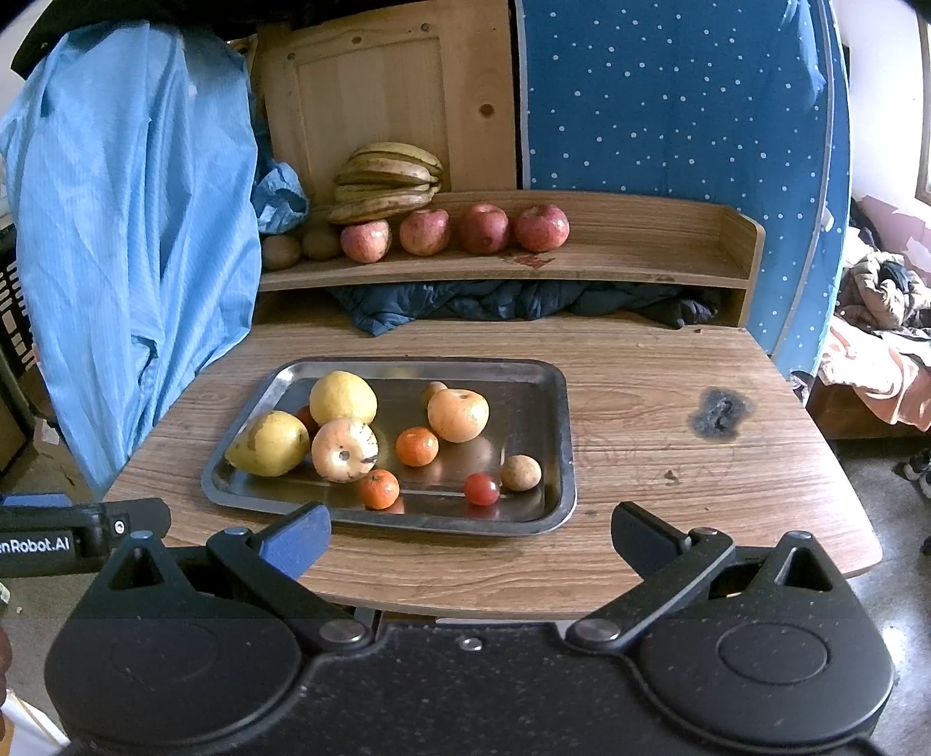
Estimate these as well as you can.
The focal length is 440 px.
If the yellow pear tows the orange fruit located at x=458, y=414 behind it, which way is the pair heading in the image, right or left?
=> left
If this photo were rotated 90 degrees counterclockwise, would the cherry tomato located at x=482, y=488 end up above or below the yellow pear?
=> above
